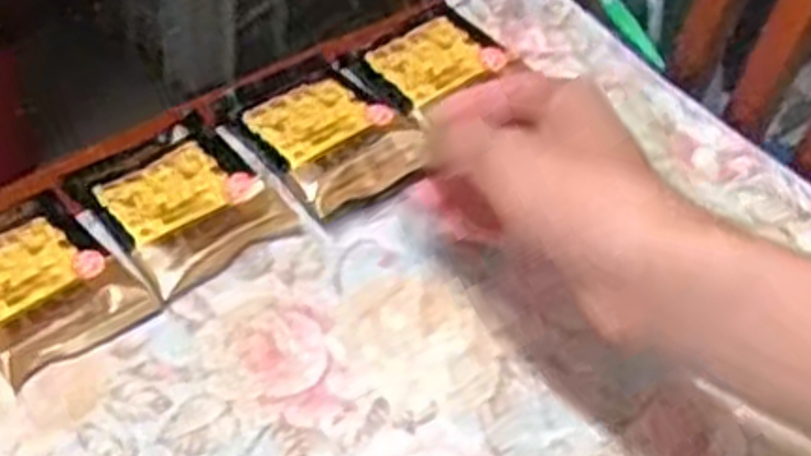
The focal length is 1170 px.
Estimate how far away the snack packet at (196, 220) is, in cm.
55.2
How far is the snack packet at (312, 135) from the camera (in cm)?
58.0
